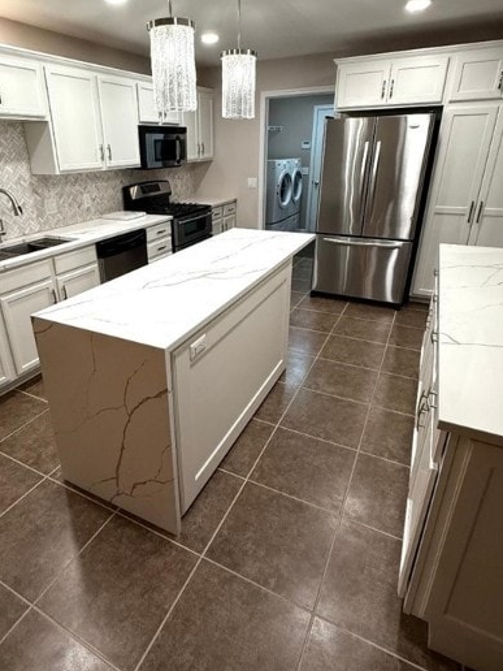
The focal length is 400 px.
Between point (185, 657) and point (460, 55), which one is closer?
point (185, 657)

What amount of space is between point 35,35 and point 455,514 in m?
3.96

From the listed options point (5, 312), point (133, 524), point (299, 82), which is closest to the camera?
point (133, 524)

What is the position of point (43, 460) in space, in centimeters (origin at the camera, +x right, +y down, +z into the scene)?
(-112, 66, 205)

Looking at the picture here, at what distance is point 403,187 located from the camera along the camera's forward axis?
363cm

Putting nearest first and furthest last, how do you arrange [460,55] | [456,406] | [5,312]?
[456,406]
[5,312]
[460,55]

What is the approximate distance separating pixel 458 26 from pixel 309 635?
4.36 metres

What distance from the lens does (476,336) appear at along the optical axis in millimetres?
1482

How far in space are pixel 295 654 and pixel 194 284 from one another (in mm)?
1438

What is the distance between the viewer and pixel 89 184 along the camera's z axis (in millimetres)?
3508

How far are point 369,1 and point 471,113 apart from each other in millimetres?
1323

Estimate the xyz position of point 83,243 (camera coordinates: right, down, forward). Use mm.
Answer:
(-1282, -702, 2828)

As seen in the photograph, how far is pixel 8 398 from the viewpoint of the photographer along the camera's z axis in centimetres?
251

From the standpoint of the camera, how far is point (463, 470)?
113cm

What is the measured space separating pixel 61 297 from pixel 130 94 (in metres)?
2.05

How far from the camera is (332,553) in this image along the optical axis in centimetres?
172

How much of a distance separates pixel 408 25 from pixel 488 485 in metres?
3.69

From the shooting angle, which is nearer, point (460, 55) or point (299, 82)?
point (460, 55)

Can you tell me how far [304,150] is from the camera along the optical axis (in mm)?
6329

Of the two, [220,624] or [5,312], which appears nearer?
[220,624]

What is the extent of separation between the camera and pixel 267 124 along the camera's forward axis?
470 cm

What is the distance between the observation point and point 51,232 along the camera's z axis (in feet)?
10.3

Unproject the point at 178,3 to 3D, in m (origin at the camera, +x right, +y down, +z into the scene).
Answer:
(-0.50, -2.23, 2.47)
